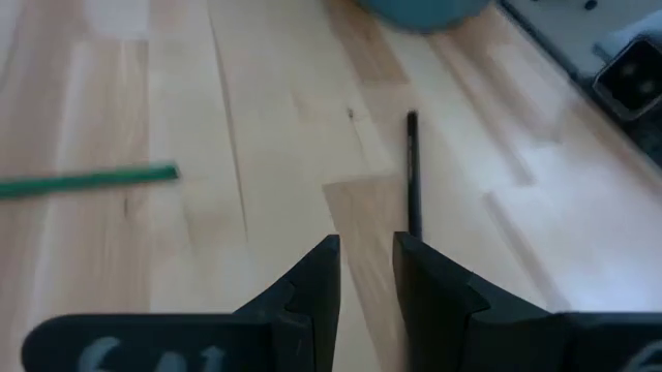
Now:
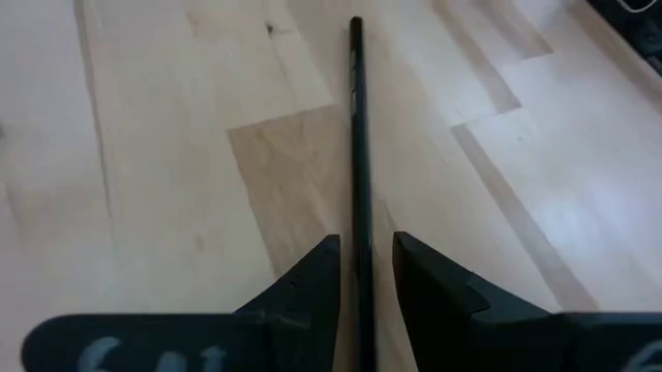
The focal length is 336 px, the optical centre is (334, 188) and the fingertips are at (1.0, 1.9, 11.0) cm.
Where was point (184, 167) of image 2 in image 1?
[293, 208]
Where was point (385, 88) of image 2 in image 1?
[432, 162]
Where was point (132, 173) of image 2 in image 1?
[260, 208]
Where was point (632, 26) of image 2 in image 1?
[630, 128]
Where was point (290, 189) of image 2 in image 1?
[365, 229]
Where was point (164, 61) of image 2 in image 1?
[278, 132]
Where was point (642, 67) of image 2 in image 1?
[638, 161]
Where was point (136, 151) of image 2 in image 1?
[262, 193]
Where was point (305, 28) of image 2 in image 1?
[376, 115]
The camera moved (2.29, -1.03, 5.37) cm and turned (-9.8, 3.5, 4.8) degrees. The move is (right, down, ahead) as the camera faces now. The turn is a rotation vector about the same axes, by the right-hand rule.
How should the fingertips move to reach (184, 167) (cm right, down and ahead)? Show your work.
Match in image 1: (293, 208)
Lens distortion: small
Without the rotation = (293, 208) rotated by (9.8, -3.5, -4.8) degrees = (271, 155)
Shift in x = 271 - 184 = 87 px
Pixels from centre = 271 - 334 = -63 px
Depth = (focal length * move right - pixels from centre * move ahead) / shift = (336 * 2.29 - (-63) * 5.37) / 87 = (769.44 - (-338.31)) / 87 = 1107.75 / 87 = 12.7 cm
Right of the camera = (x - centre x) * depth / focal length = (184 - 334) * 12.7 / 336 = -5.7 cm
Down from the camera = (y - centre y) * depth / focal length = (167 - 188) * 12.7 / 336 = -0.8 cm
Offset = (right, down, depth) - fingertips = (-5.7, -0.8, 12.7) - (1.0, 1.9, 11.0) = (-6.7, -2.7, 1.7) cm
Between the fingers? no
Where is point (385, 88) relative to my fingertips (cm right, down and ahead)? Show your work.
Match in image 1: (432, 162)
Lens distortion: small
Without the rotation = (432, 162) rotated by (9.8, -3.5, -4.8) degrees = (408, 96)
Shift in x = 408 - 385 = 23 px
Pixels from centre = 408 - 334 = 74 px
Depth = (focal length * move right - pixels from centre * move ahead) / shift = (336 * 2.29 - 74 * 5.37) / 23 = (769.44 - 397.38) / 23 = 372.06 / 23 = 16.2 cm
Right of the camera = (x - centre x) * depth / focal length = (385 - 334) * 16.2 / 336 = 2.5 cm
Down from the camera = (y - centre y) * depth / focal length = (88 - 188) * 16.2 / 336 = -4.8 cm
Offset = (right, down, depth) - fingertips = (2.5, -4.8, 16.2) - (1.0, 1.9, 11.0) = (1.5, -6.7, 5.2) cm
Between the fingers? no
